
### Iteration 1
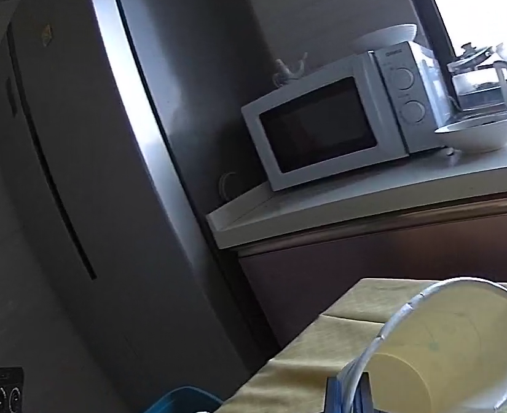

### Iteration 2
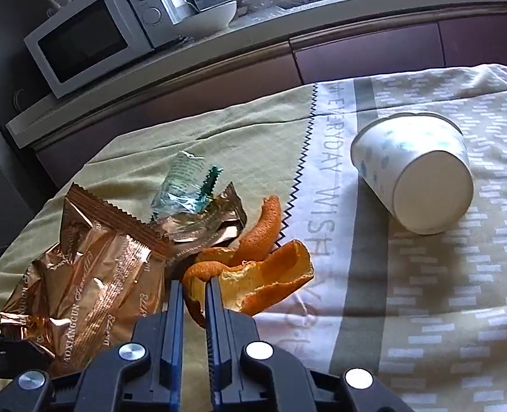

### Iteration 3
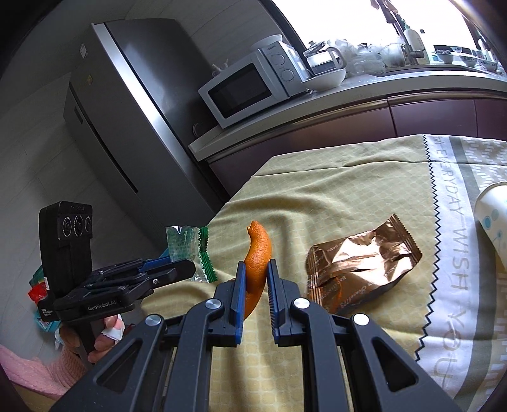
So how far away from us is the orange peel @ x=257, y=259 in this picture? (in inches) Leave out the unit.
4.8

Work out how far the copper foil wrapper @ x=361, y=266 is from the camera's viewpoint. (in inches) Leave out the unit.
5.6

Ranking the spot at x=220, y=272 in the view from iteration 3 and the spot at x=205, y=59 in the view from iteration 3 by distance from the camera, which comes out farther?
spot at x=205, y=59 in the view from iteration 3

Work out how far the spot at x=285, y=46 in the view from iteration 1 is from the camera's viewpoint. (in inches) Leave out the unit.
48.0

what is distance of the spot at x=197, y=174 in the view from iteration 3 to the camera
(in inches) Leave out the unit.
31.8

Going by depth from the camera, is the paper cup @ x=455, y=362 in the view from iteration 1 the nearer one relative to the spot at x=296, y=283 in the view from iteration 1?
yes

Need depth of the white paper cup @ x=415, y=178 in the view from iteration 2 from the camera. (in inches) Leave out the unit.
6.1

